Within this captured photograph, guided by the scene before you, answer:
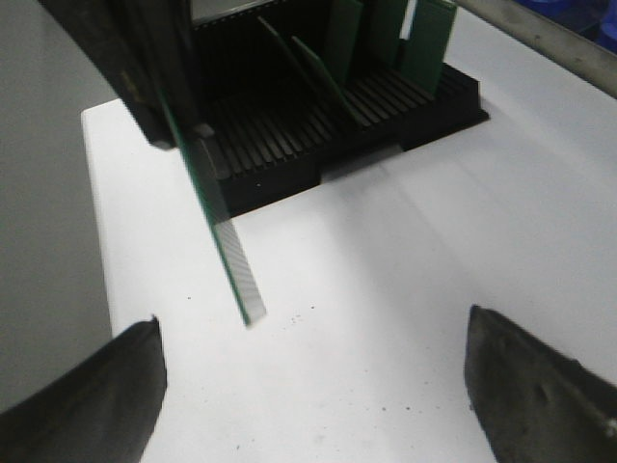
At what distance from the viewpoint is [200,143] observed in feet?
0.513

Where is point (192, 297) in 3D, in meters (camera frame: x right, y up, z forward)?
(-0.086, -0.059, 0.362)

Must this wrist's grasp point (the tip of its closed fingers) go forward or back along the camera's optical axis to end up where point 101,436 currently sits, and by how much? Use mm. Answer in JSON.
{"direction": "back", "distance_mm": 32}

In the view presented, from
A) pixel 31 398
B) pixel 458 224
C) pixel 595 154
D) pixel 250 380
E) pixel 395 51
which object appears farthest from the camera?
pixel 395 51

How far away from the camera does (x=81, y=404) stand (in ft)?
0.259

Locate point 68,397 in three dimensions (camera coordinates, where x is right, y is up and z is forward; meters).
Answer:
(-0.040, -0.030, 0.080)

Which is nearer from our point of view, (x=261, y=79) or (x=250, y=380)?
(x=250, y=380)

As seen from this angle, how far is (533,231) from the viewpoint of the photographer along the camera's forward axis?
1.192 ft

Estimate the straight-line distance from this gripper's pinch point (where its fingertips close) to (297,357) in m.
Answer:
0.211

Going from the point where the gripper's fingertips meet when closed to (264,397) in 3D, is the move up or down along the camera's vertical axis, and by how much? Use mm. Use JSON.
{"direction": "down", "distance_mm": 80}

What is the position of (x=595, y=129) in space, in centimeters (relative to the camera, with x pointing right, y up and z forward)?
(25.8, 8.1, 42.7)

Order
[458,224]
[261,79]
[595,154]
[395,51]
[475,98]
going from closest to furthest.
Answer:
[458,224]
[595,154]
[475,98]
[395,51]
[261,79]

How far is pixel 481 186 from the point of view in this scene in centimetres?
40.0

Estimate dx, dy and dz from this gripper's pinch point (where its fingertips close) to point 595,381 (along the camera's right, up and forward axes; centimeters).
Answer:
(4.6, 0.5, -3.6)

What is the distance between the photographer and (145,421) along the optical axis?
0.339 feet

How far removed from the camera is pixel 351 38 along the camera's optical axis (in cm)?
46.0

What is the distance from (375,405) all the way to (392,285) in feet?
0.289

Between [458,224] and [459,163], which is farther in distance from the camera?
[459,163]

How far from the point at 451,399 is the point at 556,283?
116mm

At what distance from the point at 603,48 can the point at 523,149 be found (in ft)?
0.431

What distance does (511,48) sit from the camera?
1.730ft

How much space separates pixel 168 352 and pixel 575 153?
367mm

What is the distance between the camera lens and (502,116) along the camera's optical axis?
1.491 feet

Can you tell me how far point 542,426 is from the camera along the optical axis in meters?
0.083

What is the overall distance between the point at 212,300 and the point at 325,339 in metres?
0.092

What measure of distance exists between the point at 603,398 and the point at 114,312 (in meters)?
0.347

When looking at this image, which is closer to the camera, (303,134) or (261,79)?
(303,134)
